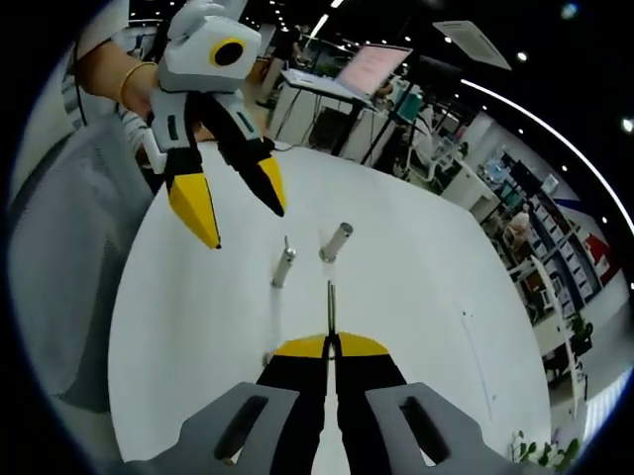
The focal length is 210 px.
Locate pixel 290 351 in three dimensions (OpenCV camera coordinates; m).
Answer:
(-0.016, 0.049, 0.084)

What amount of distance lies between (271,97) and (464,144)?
4.682 metres

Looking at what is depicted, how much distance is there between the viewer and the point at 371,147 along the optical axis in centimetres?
181.9

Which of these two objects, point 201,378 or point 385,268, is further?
point 385,268

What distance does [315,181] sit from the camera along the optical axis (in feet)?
1.429

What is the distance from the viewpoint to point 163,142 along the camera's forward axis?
0.091 meters

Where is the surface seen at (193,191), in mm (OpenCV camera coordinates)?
(-76, -29, 100)

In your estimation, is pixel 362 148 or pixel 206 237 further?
pixel 362 148

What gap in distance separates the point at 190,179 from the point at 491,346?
59.6 centimetres

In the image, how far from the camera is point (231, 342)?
0.182m

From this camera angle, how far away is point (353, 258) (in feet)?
1.092

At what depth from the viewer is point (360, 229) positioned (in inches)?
15.36

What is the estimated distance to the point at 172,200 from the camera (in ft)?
0.322

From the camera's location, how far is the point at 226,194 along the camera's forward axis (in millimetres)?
308

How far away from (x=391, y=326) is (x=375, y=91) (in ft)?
2.012

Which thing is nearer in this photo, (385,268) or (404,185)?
(385,268)

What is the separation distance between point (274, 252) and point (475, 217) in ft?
13.116
